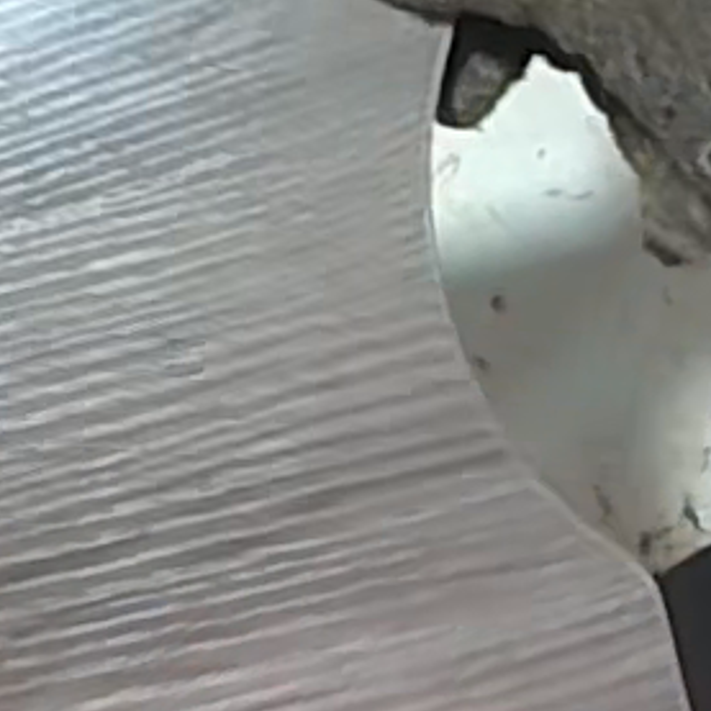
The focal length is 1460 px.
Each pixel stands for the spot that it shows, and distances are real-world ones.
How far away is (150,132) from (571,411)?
0.887ft

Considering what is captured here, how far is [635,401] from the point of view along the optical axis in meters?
0.513

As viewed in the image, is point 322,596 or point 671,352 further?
point 671,352

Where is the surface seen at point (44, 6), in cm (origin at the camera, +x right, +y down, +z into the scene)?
(-5.6, -6.3, 26.8)

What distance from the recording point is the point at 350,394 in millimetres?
279

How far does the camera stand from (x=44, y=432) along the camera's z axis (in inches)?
10.94

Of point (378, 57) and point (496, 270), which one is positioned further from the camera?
point (496, 270)

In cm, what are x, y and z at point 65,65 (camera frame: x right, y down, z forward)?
(-5.3, -5.3, 26.9)

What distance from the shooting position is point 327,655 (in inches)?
11.21

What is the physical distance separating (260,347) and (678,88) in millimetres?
89

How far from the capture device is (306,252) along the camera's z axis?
0.900ft

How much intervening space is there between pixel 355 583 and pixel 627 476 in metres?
0.240

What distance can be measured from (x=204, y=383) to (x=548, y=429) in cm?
24.9

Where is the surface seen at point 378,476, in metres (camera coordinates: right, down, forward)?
(0.004, 0.023, 0.282)

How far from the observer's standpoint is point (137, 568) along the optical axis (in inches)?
11.07

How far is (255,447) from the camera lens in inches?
11.03

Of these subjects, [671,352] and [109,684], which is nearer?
[109,684]

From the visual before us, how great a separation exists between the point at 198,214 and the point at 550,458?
10.14 inches

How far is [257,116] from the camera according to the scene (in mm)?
271

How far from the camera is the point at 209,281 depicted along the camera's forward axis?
275 mm

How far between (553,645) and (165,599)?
7.6 centimetres
